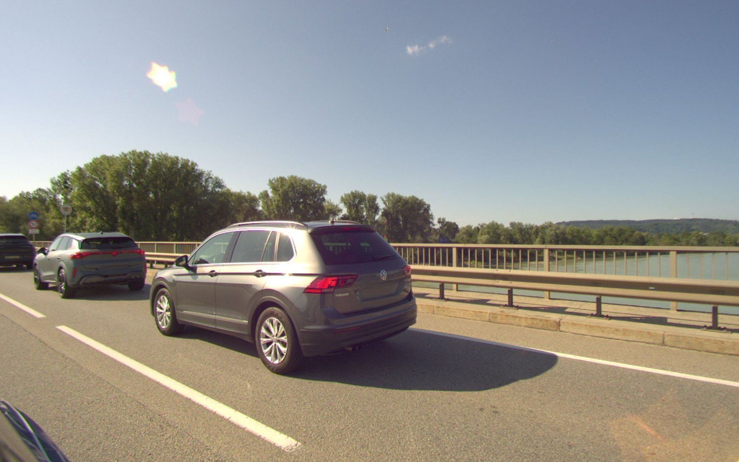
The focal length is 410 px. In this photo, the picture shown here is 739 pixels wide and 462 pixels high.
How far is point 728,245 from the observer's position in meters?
6.17

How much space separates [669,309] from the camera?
6.63 metres

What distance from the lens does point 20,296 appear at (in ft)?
34.3

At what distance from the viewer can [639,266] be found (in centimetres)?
684

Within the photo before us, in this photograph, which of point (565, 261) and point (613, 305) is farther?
point (565, 261)

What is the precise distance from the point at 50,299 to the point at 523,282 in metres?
10.9

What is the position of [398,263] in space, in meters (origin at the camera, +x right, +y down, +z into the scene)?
(0.30, 0.33, 4.27)

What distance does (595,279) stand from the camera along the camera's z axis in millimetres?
6028

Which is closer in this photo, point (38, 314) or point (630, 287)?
point (630, 287)

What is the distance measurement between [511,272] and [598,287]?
123cm

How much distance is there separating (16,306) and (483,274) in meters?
9.85

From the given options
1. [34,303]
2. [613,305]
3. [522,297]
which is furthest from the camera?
[34,303]

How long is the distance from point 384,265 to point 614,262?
495 cm

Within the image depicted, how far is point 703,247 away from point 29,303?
13.4m

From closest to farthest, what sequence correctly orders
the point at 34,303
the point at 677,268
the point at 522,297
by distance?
the point at 677,268, the point at 522,297, the point at 34,303

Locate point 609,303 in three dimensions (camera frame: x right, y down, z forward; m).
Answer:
(4.15, 1.22, 7.24)

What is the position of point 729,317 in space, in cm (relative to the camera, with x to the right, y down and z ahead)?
(510, 119, 599)

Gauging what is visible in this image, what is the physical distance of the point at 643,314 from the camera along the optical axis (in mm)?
6323

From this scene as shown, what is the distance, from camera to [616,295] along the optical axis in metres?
5.83

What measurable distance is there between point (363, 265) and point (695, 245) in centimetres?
561

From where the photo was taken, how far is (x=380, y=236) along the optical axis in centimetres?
461

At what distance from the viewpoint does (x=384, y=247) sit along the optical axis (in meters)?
4.43
